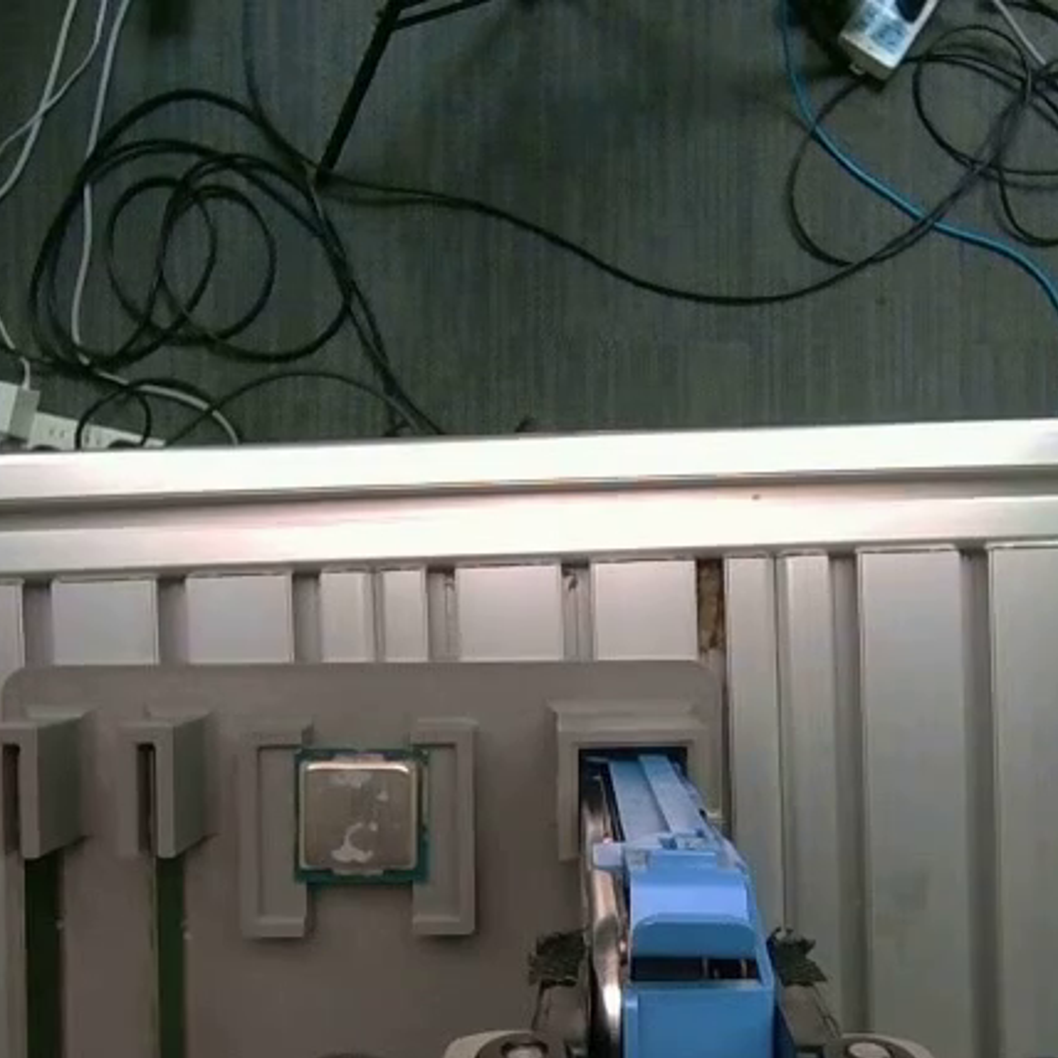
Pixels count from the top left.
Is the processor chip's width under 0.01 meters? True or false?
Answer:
false
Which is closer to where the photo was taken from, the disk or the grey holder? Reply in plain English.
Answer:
Measured from the camera, the closer of the disk and the grey holder is the disk.
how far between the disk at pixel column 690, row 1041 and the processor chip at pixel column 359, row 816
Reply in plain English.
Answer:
The estimated distance from the processor chip to the disk is 0.162 meters.
